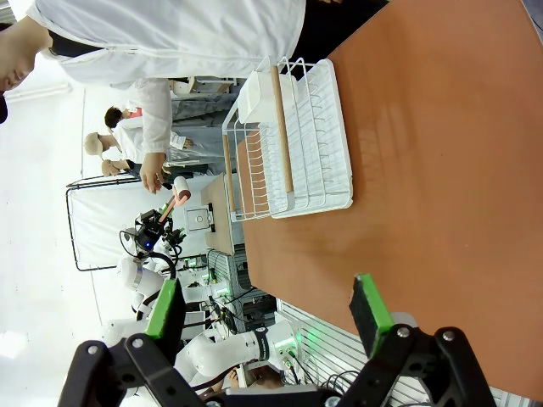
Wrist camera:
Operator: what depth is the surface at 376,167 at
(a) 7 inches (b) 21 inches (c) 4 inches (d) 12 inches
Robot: b
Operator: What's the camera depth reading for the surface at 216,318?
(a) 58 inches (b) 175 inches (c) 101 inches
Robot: c
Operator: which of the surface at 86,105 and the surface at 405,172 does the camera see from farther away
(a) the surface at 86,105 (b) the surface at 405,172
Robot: a
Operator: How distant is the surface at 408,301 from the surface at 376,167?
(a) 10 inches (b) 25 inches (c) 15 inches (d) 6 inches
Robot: a
